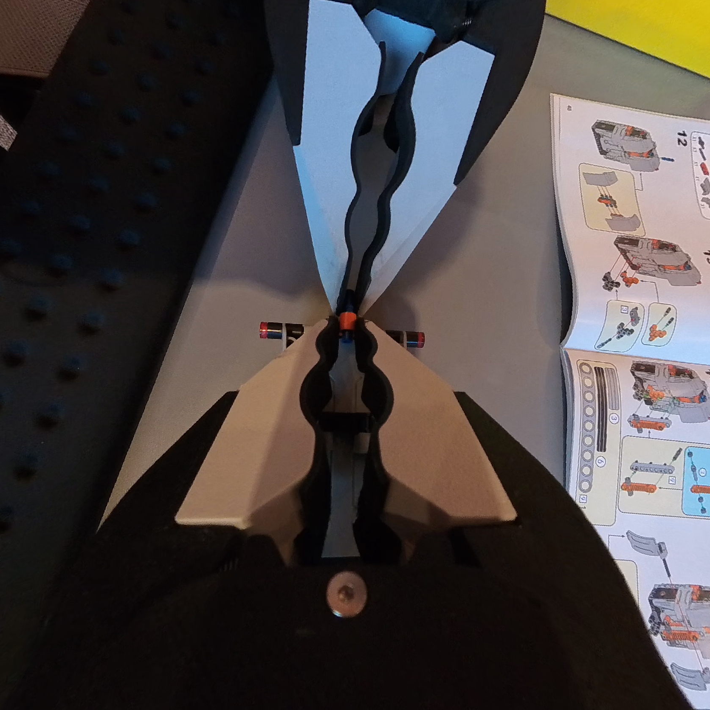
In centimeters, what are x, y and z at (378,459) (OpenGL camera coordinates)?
(0.5, -2.3, -7.6)

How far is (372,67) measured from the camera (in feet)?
0.374

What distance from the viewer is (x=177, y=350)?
180 mm

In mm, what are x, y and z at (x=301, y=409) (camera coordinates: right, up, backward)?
(-14, -15, -90)

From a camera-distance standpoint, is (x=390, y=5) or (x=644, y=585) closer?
(x=390, y=5)

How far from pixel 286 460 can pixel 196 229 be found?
6.03 inches

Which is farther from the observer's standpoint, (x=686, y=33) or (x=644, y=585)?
(x=686, y=33)

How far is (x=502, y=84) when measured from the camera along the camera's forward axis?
0.393 feet

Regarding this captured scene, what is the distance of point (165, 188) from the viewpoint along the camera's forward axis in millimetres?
173

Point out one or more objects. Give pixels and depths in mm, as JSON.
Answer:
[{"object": "yellow box", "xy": [672, 6], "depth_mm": 227}, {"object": "orange bush", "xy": [346, 319], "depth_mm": 145}, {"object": "open instruction booklet", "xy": [650, 345], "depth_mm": 206}, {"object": "black perforated panel", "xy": [77, 213], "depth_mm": 164}]

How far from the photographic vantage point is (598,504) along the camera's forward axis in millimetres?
190

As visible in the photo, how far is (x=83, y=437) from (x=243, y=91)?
19.9cm

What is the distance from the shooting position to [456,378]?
0.196m

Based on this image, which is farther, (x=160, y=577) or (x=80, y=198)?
(x=80, y=198)

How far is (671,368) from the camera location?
0.684ft

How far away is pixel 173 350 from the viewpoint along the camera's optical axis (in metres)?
0.179

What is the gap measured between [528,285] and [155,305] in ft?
0.692

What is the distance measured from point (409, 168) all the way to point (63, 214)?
0.537 ft
